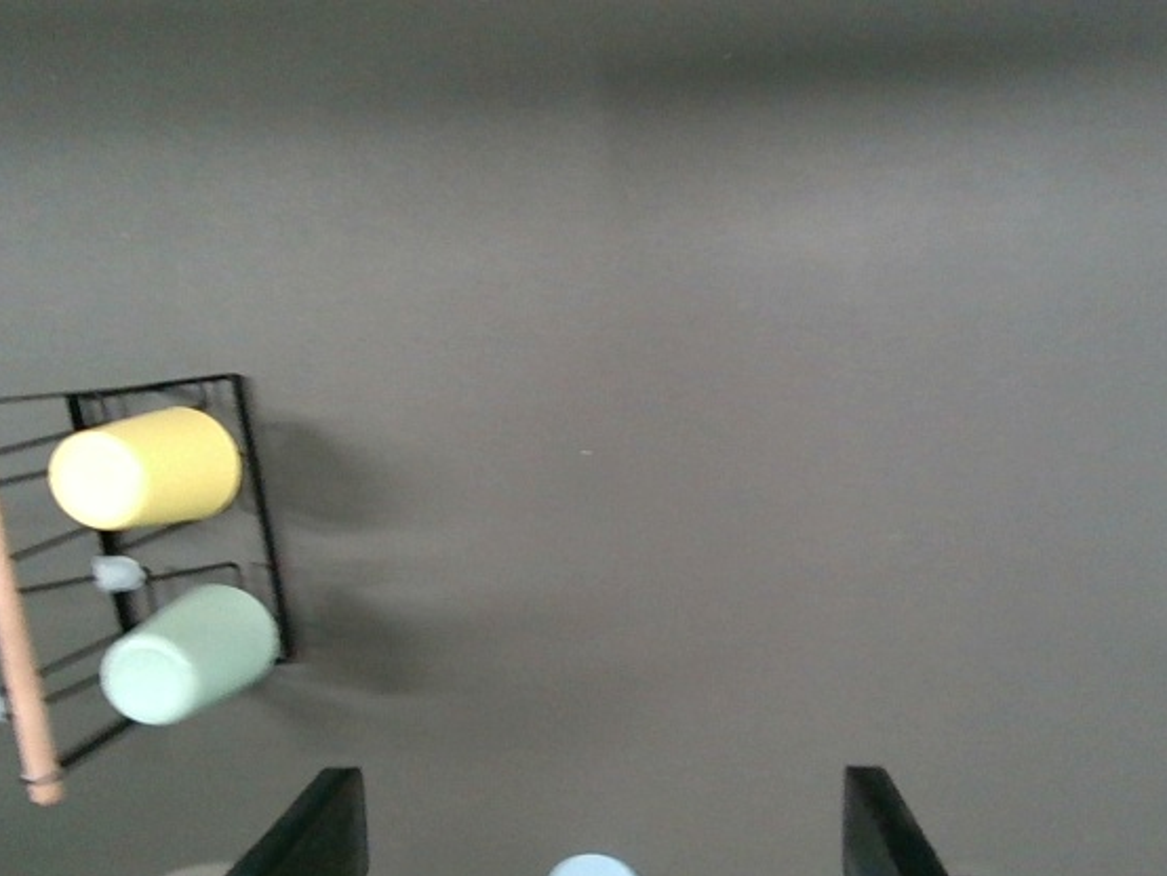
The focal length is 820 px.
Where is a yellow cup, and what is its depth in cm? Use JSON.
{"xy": [152, 468], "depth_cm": 49.1}
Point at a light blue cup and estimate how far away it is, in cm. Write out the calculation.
Pixel: (211, 643)
Edge pixels: (162, 609), (216, 702)
Apparent size = sqrt((216 - 162)**2 + (702 - 609)**2) = 108 px
Actual size ~ 6.9 cm
Distance from the camera = focal length * actual size / apparent size = 820 * 6.9 / 108 = 52.4 cm
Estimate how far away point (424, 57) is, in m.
0.55
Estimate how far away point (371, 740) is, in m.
0.65
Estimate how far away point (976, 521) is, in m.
0.59
